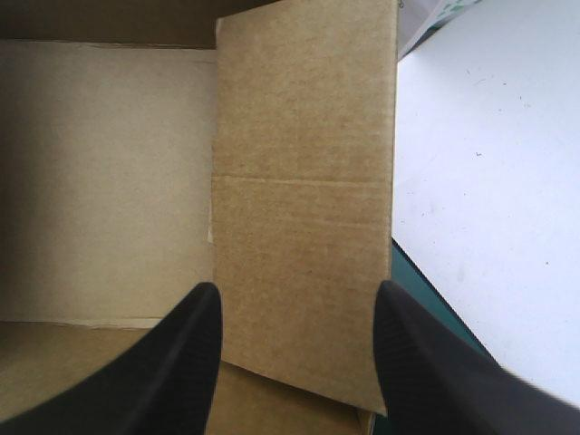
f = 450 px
What's the depth of the point at (176, 109) in this frame in inches? Round it.
about 11 inches
The point at (575, 73) is less than 13 inches from camera, true?
nope
Which is the closer of the two, the point at (103, 107) or the point at (198, 352)?
the point at (198, 352)
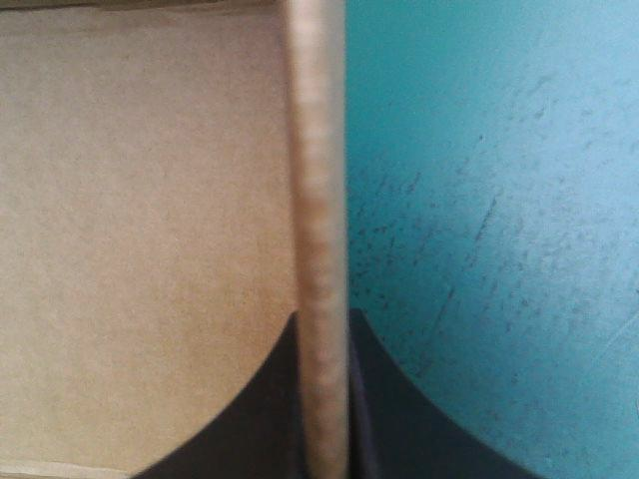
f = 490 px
What's the depth of the point at (405, 343) in this frame in inches? Round it.
about 11 inches
The point at (165, 258) is less than 5.4 inches from camera, true?
nope
Which is the closer of the two, the point at (478, 374) or the point at (242, 102)?
the point at (242, 102)
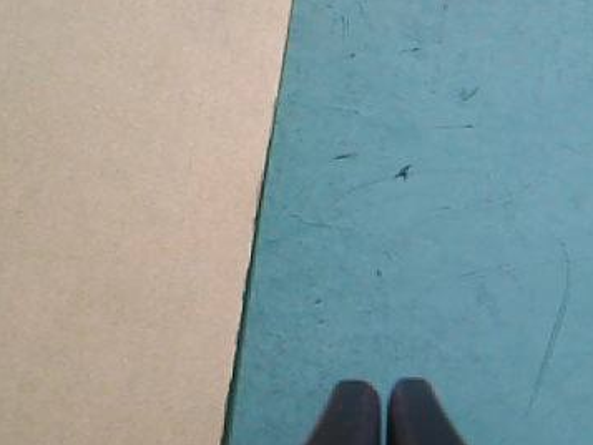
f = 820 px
What's the depth of the point at (543, 112) in this frame in inches? Round it.
about 10 inches
The point at (504, 141) is less than 23 inches from camera, true?
yep
